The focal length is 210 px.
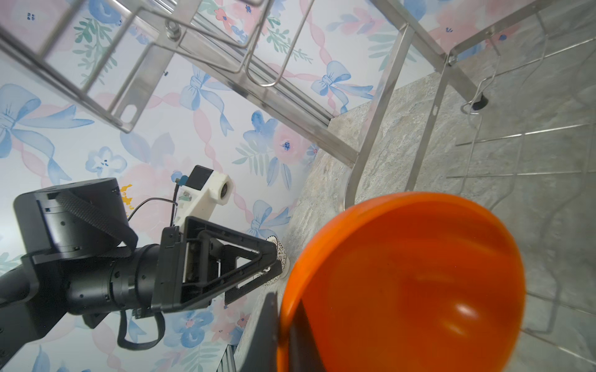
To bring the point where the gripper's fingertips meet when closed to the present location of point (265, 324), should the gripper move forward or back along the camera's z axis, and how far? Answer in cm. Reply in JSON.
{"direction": "back", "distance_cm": 2.1}

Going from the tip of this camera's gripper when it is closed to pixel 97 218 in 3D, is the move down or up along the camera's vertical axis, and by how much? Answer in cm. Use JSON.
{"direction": "up", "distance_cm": 2.4}

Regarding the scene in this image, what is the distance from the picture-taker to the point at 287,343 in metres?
0.07

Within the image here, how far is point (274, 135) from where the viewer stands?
65.4 centimetres

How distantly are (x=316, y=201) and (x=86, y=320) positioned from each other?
43.7 centimetres

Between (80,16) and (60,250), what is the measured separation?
57.5 cm

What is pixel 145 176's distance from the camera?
0.52m

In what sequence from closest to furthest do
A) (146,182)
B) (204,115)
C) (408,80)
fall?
(408,80) < (146,182) < (204,115)

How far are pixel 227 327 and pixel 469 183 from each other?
2.197 feet

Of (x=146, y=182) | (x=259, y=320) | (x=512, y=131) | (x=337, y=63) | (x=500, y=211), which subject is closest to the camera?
(x=259, y=320)

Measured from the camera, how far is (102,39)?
48.9 cm

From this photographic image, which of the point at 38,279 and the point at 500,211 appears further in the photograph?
the point at 500,211

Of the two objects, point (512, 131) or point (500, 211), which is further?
point (512, 131)

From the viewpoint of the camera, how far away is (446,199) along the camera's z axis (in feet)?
0.27

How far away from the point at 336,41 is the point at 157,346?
823 millimetres

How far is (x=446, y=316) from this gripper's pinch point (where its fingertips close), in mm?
96

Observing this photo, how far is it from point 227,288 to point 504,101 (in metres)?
0.36

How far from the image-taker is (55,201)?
6.68 inches

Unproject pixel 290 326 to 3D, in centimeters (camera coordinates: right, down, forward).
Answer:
(0.3, 4.6, 7.3)

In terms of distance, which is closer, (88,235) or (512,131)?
(88,235)

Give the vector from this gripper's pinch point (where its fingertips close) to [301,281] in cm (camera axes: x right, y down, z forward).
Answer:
(0.8, -1.9, -2.2)

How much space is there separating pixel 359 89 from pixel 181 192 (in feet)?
1.57

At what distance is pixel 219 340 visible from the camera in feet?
2.02

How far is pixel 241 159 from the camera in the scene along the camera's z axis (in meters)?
0.62

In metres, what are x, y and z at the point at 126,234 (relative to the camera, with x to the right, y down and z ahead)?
(-0.156, 0.045, 0.209)

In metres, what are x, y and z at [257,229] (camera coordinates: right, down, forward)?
(-0.077, 0.125, 0.639)

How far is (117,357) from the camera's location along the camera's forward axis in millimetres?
522
